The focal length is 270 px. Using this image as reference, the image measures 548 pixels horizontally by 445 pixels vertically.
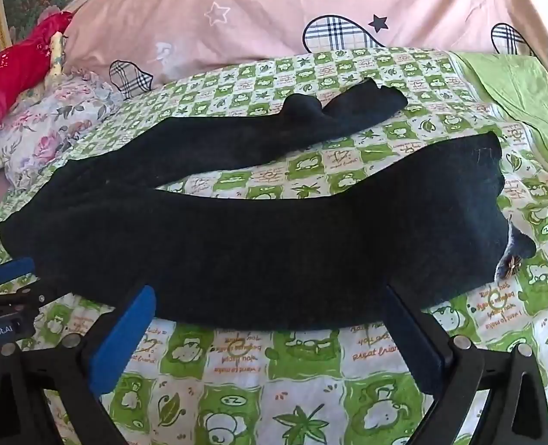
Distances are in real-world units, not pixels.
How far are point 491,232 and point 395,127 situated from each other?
0.205 m

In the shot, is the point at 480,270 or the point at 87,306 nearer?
the point at 480,270

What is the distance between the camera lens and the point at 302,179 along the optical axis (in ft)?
0.836

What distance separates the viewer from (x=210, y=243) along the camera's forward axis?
7.95 inches

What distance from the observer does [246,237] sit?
196 mm

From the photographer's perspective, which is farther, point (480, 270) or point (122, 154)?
point (122, 154)

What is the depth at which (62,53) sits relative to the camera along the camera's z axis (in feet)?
1.576

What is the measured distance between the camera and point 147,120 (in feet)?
1.565

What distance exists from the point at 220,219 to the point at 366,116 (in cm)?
21.9

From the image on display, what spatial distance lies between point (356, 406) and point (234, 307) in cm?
9.5

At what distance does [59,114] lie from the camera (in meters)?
0.487

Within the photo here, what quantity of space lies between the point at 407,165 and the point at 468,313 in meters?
0.103

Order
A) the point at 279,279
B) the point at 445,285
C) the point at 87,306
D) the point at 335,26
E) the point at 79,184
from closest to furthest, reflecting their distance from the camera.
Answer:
the point at 445,285 < the point at 279,279 < the point at 87,306 < the point at 79,184 < the point at 335,26

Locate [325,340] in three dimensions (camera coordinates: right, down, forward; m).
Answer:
(0.028, 0.063, 0.132)

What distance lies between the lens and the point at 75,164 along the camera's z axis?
0.398 m

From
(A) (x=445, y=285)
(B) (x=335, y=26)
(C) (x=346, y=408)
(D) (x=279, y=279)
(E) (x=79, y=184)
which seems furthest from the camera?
(B) (x=335, y=26)

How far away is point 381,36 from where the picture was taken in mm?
434

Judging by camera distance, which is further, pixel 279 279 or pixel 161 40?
pixel 161 40

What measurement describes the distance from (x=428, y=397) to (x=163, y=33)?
28.14 inches

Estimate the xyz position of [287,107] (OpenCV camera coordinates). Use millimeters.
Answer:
(19, -155, 338)

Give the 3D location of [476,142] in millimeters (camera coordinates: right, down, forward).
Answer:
(141, -53, 140)

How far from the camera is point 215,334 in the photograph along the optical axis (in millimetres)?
156

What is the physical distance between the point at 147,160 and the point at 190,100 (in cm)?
18.2
